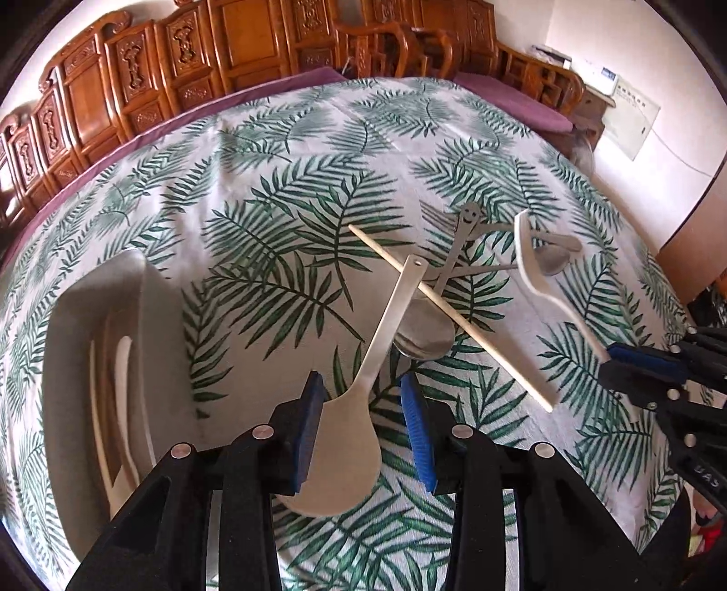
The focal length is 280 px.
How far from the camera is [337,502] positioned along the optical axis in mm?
108

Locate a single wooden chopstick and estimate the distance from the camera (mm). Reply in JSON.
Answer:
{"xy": [454, 313], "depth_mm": 171}

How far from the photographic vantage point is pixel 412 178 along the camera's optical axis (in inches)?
9.63

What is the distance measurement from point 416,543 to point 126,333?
24.5cm

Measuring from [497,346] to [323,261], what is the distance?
0.435ft

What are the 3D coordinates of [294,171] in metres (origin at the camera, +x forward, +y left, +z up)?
(0.251, 0.069, 0.138)

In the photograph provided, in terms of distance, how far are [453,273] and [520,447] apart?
127 millimetres

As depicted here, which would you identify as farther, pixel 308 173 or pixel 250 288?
pixel 308 173

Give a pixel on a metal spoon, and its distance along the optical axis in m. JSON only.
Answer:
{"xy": [425, 336], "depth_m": 0.160}

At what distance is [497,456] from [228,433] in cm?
14.1

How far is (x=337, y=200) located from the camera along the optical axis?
227mm

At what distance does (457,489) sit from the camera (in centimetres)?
6.4

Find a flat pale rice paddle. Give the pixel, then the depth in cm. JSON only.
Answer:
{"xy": [341, 450], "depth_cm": 12.3}

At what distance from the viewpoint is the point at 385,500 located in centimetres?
12.4

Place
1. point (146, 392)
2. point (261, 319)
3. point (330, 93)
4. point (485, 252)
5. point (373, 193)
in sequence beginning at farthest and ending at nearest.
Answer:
point (330, 93) > point (373, 193) > point (485, 252) > point (261, 319) > point (146, 392)

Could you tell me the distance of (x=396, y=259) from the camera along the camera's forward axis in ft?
0.634

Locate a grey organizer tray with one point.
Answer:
[86,318]

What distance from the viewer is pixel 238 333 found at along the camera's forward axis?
0.552 feet

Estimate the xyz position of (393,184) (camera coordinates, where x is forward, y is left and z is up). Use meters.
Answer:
(0.239, -0.028, 0.116)

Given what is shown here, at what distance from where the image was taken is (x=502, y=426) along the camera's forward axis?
0.142 metres

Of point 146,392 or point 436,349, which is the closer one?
point 146,392
